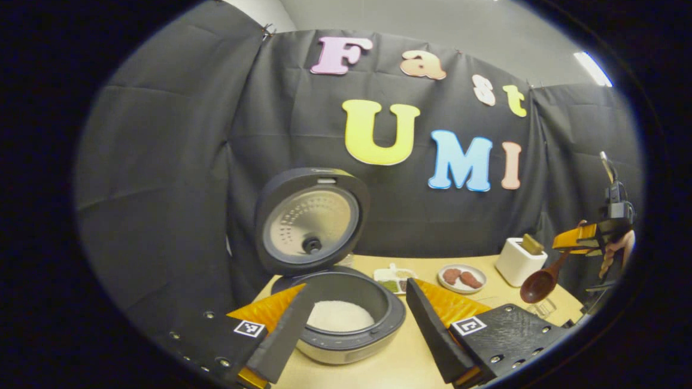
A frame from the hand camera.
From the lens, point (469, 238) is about 0.864 m away.
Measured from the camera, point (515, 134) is 0.744 m away.
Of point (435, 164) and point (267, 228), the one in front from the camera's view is point (267, 228).
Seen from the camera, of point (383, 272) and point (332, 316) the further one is point (383, 272).
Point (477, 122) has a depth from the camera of 0.747 m.
